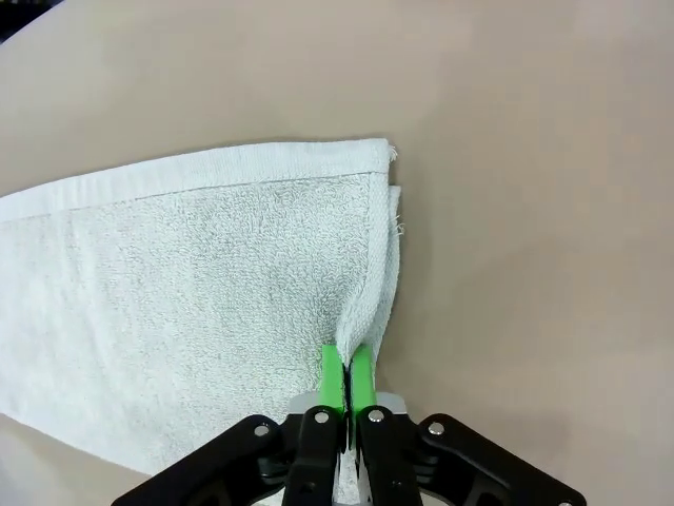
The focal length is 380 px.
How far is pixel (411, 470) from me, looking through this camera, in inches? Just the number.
3.1
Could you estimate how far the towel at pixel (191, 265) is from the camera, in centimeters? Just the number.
16.6
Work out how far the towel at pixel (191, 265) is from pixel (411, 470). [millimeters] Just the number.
130
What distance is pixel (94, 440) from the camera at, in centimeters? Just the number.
21.6
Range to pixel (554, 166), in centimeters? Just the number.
13.0
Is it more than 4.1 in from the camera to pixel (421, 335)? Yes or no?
yes
